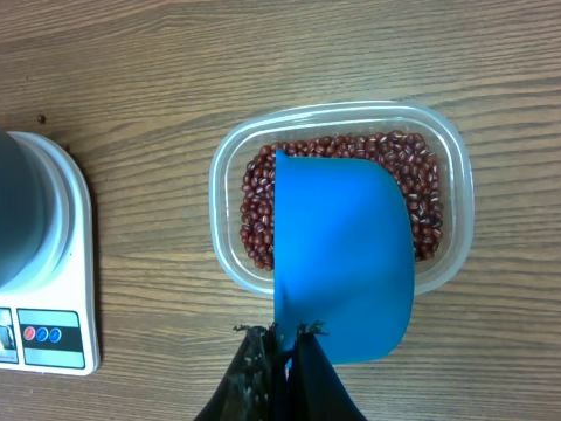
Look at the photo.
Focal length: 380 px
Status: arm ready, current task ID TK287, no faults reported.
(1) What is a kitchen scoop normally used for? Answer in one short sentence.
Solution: It is normally used to pick up and move loose food or other dry goods.
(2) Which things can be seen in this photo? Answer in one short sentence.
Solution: There is a blue scoop, a clear container of red-brown beans, a dark gripper, and a white device with colored buttons on a wooden surface.
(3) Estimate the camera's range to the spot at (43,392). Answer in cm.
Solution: 37.3 cm
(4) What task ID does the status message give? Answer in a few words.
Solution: TK287
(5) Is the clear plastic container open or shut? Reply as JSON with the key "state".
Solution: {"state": "open"}
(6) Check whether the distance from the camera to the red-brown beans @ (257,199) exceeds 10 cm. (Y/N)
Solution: Y
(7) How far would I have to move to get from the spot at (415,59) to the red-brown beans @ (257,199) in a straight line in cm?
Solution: 16.1 cm
